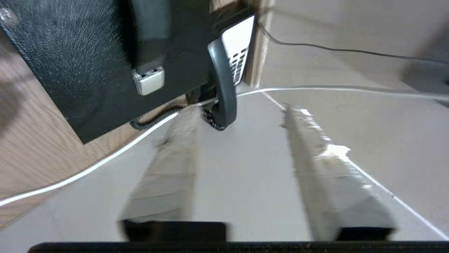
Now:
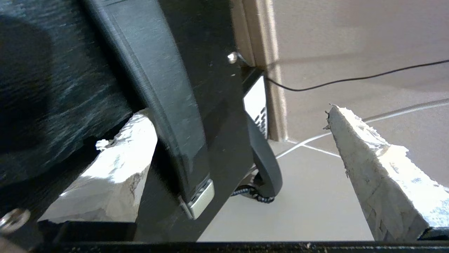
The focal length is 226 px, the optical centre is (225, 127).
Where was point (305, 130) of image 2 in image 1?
[275, 82]
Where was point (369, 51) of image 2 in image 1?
[342, 26]
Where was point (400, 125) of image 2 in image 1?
[344, 100]
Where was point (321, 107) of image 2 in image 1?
[291, 66]
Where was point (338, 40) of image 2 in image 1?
[323, 5]
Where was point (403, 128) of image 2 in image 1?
[346, 103]
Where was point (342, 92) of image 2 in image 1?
[312, 57]
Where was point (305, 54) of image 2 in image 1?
[294, 10]
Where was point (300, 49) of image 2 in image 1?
[292, 3]
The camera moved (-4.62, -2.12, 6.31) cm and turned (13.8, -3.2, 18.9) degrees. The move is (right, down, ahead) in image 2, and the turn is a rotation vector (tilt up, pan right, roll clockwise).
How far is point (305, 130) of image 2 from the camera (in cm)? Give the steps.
Same point in image 1: (275, 82)
Lens distortion: small
Without the rotation = (275, 82) rotated by (-13.8, 3.2, -18.9) degrees = (278, 120)
Parallax in x = 278 − 305 = -27 px
Pixels from centre = 278 − 225 = 53 px
Depth = (focal length × move right − pixels from centre × move ahead) ÷ parallax = (226 × (-4.62) − 53 × 6.31) ÷ (-27) = (-1044.12 − 334.43) ÷ (-27) = -1378.55 ÷ (-27) = 51.1 cm
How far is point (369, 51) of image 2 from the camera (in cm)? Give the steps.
Same point in image 1: (342, 26)
Lens distortion: small
Without the rotation = (342, 26) rotated by (-13.8, 3.2, -18.9) degrees = (318, 52)
Parallax in x = 318 − 369 = -51 px
Pixels from centre = 318 − 225 = 93 px
Depth = (focal length × move right − pixels from centre × move ahead) ÷ parallax = (226 × (-4.62) − 93 × 6.31) ÷ (-51) = (-1044.12 − 586.83) ÷ (-51) = -1630.95 ÷ (-51) = 32.0 cm
